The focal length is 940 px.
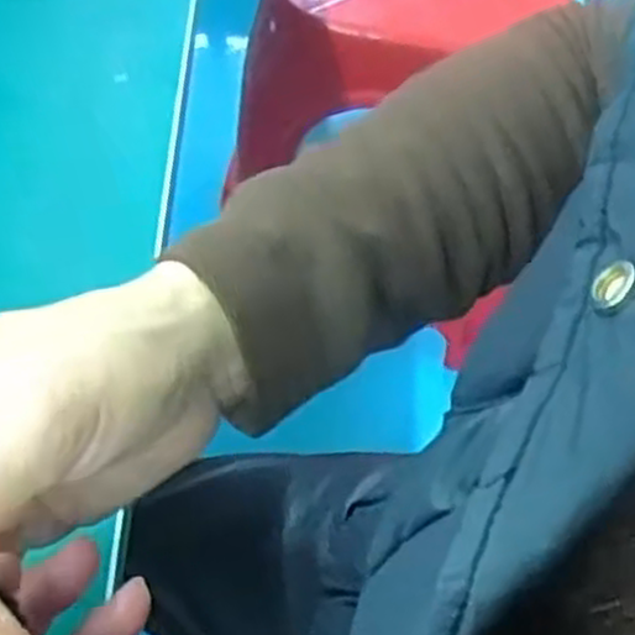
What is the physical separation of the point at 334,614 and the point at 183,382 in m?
0.214

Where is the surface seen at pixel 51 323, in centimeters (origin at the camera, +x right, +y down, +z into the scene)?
(-7.1, 0.2, 24.7)

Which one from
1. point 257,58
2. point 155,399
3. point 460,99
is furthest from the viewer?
point 257,58

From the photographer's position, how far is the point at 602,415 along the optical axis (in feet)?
0.588

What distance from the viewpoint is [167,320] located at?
0.250 metres

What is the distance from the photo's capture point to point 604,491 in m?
0.178

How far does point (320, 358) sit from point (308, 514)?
0.838 ft

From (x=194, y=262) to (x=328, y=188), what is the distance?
5.3 cm

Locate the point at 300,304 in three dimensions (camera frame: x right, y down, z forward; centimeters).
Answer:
(-0.5, -0.4, 28.5)

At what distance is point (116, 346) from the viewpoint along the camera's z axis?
235 mm

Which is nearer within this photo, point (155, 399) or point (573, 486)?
point (573, 486)

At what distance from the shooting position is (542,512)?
0.183 metres

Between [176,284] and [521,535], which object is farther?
[176,284]

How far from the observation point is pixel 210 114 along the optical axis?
1.172 meters

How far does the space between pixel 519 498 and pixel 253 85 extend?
2.640ft

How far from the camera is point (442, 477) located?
0.782 feet

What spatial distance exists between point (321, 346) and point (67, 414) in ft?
0.323

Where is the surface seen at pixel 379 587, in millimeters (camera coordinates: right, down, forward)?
(16, 70, 251)

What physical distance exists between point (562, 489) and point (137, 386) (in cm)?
10.8

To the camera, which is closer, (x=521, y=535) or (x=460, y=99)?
(x=521, y=535)

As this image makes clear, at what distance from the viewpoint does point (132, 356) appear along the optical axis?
0.775 ft

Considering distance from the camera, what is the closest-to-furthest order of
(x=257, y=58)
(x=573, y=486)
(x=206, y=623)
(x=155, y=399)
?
(x=573, y=486)
(x=155, y=399)
(x=206, y=623)
(x=257, y=58)

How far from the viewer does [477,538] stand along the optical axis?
0.616 feet
